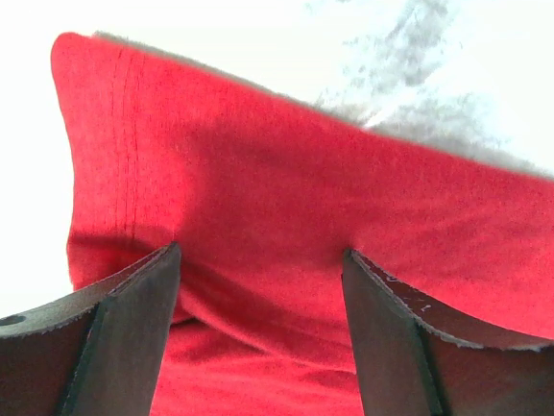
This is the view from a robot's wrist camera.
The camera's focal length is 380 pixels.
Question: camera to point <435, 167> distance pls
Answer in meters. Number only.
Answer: 0.122

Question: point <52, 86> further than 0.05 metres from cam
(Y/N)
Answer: Y.

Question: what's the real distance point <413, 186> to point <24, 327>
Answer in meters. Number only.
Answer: 0.112

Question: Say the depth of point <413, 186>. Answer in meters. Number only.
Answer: 0.125

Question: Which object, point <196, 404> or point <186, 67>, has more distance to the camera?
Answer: point <196, 404>

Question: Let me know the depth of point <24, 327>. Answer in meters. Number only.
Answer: 0.069

